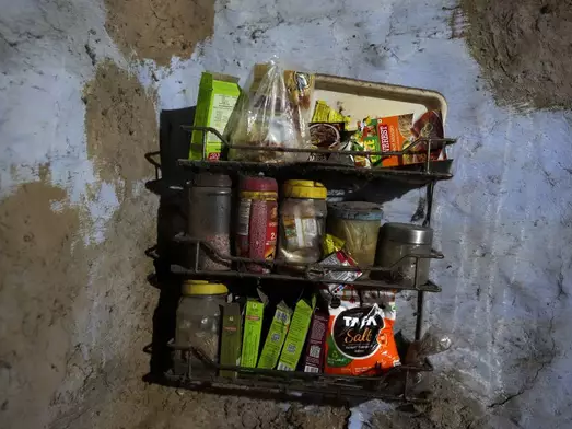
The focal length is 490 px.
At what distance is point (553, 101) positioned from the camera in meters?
1.00

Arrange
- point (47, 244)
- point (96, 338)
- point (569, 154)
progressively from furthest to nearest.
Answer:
point (569, 154), point (96, 338), point (47, 244)

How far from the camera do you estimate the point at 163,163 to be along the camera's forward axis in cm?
102

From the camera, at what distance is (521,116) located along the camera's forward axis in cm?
100

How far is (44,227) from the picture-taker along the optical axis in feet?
2.27

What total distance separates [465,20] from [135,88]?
2.27ft

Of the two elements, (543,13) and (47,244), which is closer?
(47,244)

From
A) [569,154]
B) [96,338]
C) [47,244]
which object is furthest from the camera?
[569,154]

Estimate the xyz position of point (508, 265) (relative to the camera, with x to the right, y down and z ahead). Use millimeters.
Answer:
(460, 105, 1002)

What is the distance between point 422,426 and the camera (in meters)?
0.99

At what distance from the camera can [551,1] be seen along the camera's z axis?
39.8 inches

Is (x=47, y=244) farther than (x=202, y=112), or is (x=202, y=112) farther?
(x=202, y=112)

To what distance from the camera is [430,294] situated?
3.35 feet

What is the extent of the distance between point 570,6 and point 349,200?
2.02 ft

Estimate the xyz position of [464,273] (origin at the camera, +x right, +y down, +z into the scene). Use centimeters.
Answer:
(37, 12, 101)

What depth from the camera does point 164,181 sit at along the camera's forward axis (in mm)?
1024

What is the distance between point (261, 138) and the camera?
2.91 ft

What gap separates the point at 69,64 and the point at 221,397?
691mm

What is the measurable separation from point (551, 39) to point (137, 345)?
1.04 meters

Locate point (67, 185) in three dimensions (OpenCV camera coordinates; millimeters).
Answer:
(-329, -44, 742)

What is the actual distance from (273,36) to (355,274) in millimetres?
542

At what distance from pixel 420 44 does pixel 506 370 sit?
704 millimetres
